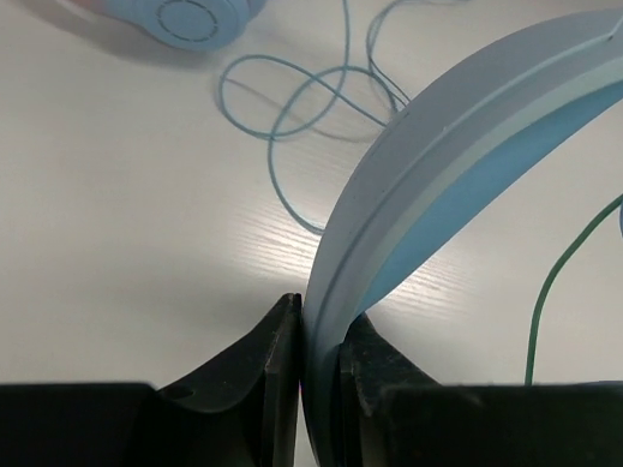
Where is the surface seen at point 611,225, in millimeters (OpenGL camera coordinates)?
(260, 7, -390)

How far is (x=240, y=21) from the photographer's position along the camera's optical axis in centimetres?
28.2

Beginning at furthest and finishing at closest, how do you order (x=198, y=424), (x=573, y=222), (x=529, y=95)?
1. (x=573, y=222)
2. (x=529, y=95)
3. (x=198, y=424)

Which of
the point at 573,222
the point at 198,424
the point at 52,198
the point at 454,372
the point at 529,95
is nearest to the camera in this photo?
the point at 198,424

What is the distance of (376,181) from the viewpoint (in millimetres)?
101

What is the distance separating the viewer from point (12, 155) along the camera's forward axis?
0.27 meters

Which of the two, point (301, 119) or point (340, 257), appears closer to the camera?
point (340, 257)

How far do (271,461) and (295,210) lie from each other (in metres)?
0.24

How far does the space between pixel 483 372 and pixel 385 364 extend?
0.879ft

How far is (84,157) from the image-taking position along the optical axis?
282mm

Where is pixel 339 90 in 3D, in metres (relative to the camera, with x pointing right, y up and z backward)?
(0.020, 0.103, -0.342)

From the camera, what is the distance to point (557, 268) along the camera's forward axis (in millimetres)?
361

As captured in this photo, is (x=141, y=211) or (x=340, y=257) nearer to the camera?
(x=340, y=257)

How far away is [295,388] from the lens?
4.73 inches

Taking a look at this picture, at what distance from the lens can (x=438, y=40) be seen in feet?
1.25

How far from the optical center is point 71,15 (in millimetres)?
299

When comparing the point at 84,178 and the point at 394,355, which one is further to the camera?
the point at 84,178

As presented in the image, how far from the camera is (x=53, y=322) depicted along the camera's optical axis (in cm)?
25.7

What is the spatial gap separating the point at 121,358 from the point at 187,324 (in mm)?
39

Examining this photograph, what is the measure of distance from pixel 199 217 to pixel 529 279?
249 millimetres

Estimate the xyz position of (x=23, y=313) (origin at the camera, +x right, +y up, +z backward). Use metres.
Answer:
(-0.153, -0.043, -0.254)

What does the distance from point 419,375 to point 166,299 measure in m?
0.22

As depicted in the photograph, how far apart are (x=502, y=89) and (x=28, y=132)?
273 mm
